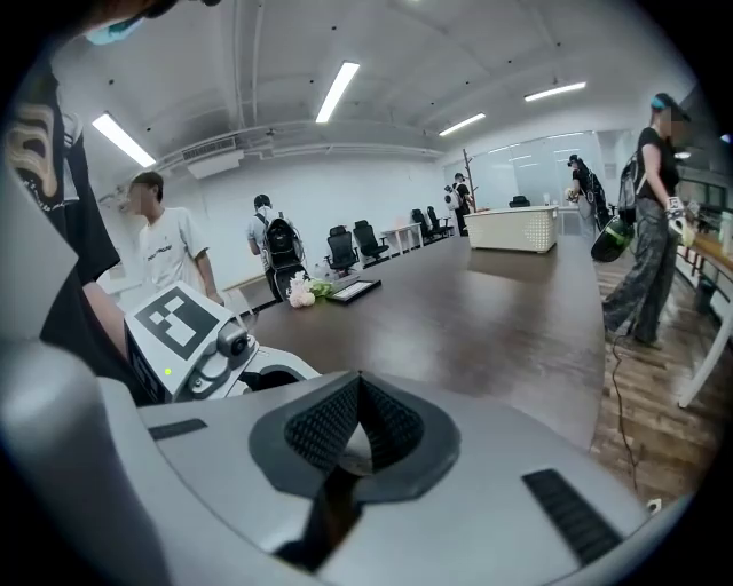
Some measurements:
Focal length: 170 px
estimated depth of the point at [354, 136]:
3184 millimeters
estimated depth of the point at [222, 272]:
2849 millimeters
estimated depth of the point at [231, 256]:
2899 millimeters
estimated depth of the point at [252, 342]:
152 millimeters
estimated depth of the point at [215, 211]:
2605 millimeters
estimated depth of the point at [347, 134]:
3110 millimeters
